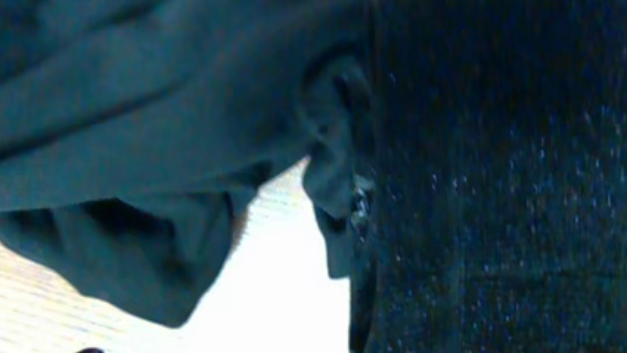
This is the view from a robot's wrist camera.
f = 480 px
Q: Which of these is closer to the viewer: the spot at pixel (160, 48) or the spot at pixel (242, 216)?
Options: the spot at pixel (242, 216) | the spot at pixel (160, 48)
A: the spot at pixel (160, 48)
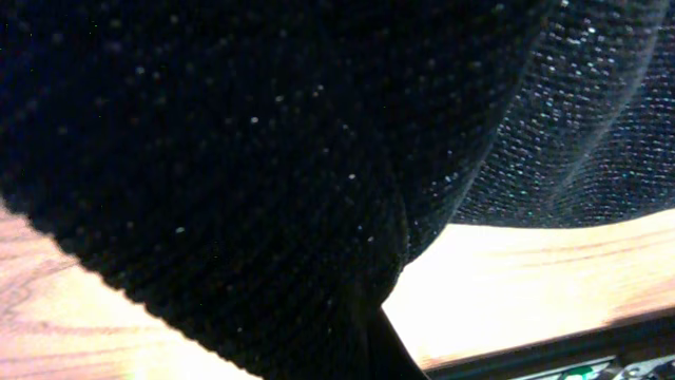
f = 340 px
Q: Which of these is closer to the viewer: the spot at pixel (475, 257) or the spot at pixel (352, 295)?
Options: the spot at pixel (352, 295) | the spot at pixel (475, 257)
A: the spot at pixel (352, 295)
